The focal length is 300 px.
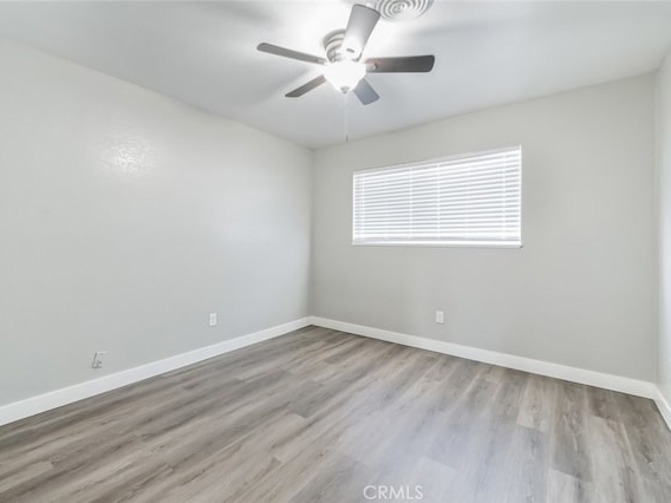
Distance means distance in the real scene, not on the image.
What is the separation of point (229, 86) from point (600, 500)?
352cm

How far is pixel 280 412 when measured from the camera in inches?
83.2

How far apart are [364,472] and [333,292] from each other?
269cm

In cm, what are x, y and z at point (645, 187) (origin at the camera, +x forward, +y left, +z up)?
(242, -239, 50)

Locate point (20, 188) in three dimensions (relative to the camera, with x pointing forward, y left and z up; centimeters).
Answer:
(196, 213, 43)

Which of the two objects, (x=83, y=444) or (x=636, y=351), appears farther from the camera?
(x=636, y=351)

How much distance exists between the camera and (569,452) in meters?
1.77

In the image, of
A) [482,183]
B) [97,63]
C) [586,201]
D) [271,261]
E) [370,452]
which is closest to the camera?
[370,452]

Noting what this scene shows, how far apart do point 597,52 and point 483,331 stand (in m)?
2.38

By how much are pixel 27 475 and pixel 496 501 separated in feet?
7.58

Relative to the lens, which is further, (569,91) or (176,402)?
(569,91)

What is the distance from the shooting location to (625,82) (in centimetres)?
246

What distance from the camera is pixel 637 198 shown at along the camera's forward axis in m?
2.45

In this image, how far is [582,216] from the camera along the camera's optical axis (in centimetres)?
263

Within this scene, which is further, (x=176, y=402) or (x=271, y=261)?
(x=271, y=261)

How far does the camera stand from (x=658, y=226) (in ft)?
7.58

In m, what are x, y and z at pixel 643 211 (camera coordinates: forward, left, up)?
(2.43, -2.38, 0.31)

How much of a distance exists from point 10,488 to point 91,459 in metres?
0.31

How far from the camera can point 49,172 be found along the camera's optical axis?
2065 millimetres

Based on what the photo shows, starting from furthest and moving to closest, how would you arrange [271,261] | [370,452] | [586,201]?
[271,261]
[586,201]
[370,452]

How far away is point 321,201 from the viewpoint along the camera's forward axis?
14.1 ft

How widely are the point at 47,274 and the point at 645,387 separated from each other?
453 cm

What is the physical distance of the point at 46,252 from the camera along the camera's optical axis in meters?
2.07
